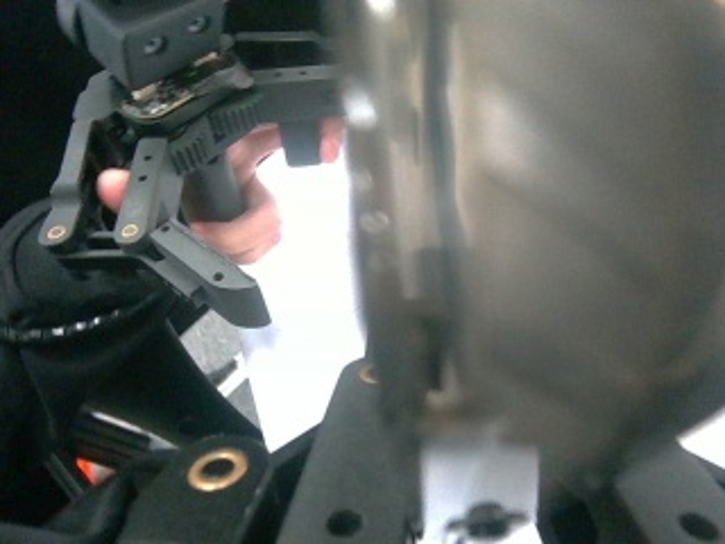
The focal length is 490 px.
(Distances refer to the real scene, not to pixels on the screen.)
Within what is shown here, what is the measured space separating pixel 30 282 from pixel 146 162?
0.141 m

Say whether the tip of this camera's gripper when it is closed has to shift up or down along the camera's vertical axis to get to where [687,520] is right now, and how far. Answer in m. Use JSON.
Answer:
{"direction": "down", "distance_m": 0.021}

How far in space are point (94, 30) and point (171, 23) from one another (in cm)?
2.6

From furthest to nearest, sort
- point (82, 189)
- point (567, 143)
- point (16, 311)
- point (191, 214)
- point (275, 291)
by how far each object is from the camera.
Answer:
point (275, 291) → point (16, 311) → point (191, 214) → point (82, 189) → point (567, 143)

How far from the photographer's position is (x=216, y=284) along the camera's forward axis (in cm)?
16.2

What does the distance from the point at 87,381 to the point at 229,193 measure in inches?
6.39

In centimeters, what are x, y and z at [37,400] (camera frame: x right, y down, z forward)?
(-19.1, 7.6, 30.7)

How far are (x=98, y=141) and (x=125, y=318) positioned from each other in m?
0.130

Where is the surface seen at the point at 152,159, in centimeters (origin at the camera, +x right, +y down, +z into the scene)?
(-7.3, -3.9, 17.8)

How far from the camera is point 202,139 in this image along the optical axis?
191 mm

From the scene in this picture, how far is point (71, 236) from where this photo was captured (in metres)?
0.181

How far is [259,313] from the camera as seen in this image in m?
0.173

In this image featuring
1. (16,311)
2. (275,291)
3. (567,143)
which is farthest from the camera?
(275,291)

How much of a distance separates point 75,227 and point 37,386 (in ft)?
0.544

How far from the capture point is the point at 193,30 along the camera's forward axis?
6.91 inches

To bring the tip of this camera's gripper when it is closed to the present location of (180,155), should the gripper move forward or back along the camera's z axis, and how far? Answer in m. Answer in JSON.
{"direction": "forward", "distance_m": 0.073}

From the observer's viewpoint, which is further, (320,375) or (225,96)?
(320,375)

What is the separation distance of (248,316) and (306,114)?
3.51 inches

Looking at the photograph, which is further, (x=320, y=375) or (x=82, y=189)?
(x=320, y=375)

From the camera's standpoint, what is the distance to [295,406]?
0.290m

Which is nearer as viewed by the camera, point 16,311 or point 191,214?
point 191,214

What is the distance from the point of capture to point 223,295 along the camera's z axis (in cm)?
16.4

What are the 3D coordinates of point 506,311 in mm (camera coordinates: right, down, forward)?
(15, 4, 51)

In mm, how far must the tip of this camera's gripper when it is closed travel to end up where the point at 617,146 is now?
67

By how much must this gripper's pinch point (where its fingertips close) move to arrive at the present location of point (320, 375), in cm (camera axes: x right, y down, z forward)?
(-4.2, 5.4, 18.1)

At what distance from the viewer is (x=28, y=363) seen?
290 millimetres

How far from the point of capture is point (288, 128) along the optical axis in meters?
0.219
